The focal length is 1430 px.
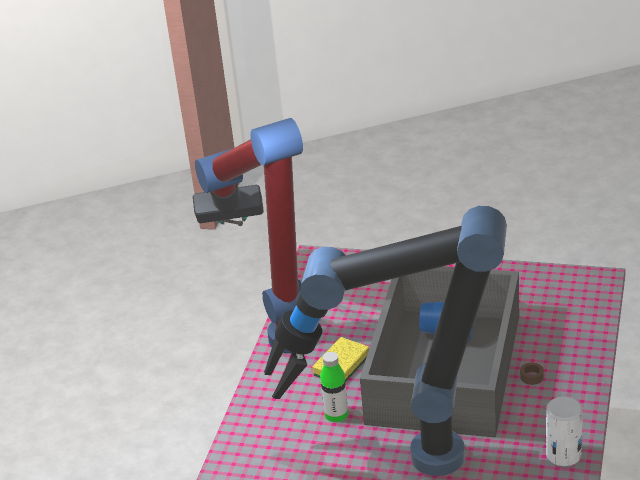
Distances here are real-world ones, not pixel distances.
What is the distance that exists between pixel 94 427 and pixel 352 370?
1293mm

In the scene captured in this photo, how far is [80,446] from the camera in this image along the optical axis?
12.955 ft

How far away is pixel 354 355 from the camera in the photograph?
2965mm

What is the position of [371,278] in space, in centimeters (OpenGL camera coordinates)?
(8.9, -6.7, -249.1)

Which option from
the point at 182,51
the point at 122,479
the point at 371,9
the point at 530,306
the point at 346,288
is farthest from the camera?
the point at 371,9

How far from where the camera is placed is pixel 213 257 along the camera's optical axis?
4639 millimetres

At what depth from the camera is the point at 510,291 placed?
9.654 feet

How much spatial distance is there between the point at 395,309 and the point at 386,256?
1.802 feet

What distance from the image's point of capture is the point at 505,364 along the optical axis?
9.363ft

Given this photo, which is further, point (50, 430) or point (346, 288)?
point (50, 430)

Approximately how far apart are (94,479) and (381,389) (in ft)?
4.402

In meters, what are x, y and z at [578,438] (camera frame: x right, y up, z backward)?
(0.478, -0.367, -2.653)

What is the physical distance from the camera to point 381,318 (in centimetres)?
290.6

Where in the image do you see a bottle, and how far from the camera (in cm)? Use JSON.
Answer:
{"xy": [333, 388], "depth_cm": 279.0}

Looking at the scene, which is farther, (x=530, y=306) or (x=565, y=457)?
(x=530, y=306)

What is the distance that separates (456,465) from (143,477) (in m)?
1.366

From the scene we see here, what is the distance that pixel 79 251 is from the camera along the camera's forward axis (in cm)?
473.3

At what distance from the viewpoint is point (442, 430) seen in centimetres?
265.4
